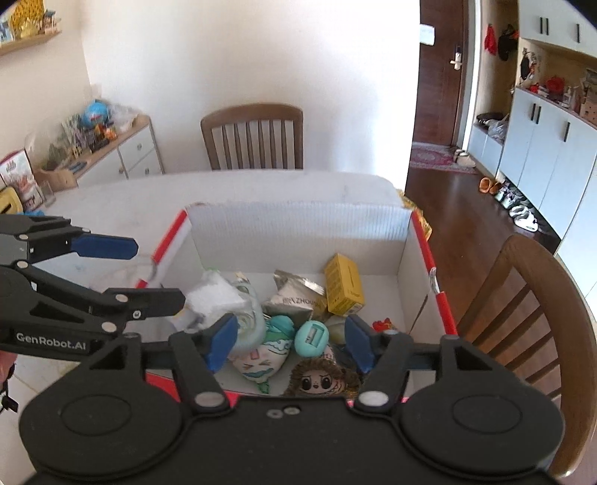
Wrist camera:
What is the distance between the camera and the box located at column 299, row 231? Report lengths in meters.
Roughly 0.336 m.

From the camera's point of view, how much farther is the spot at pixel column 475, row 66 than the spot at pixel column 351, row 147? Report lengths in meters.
Roughly 0.551 m.

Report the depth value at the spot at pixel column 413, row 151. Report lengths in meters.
Roughly 2.470 m.

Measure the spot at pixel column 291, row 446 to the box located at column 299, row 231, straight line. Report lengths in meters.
Roughly 0.300 m.

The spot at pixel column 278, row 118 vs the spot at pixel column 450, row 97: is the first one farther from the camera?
No.

